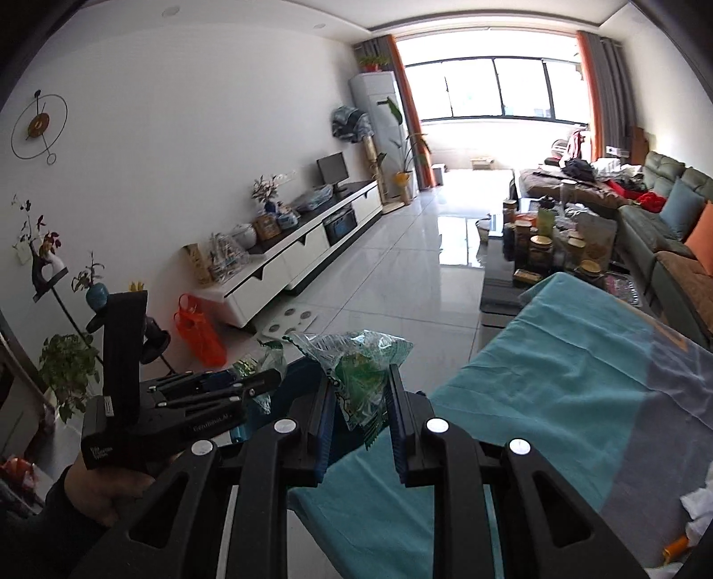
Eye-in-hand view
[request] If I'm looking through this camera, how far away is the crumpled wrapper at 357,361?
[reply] Roughly 0.12 metres.
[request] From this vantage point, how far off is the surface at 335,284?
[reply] Roughly 1.95 metres.
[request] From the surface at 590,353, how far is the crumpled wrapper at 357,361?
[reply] Roughly 0.28 metres.
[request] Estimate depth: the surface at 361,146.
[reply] Roughly 2.94 metres.
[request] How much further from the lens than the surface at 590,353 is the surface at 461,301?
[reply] Roughly 1.27 metres.
